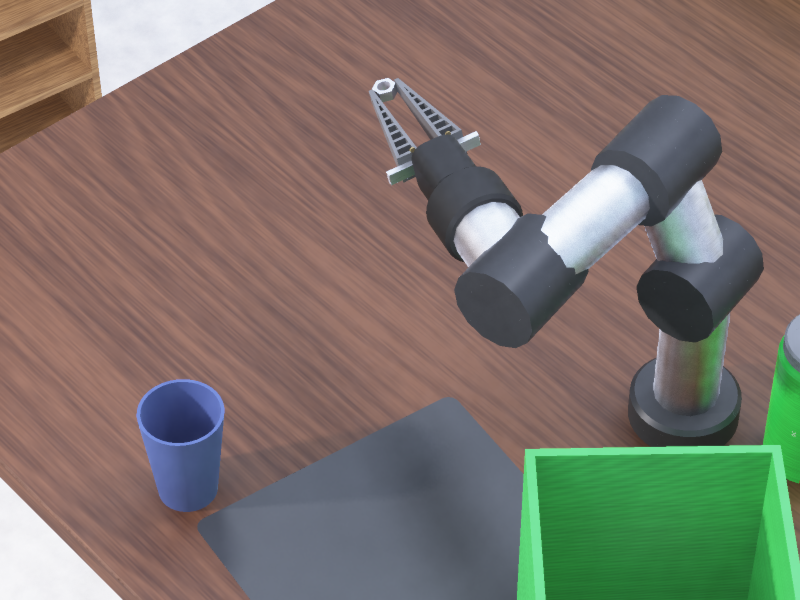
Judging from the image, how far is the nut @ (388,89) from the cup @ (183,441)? About 0.4 meters.
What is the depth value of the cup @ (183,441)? About 2.2 meters.
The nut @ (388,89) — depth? Around 2.2 meters.
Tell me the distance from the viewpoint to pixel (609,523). 2.0 meters from the camera.
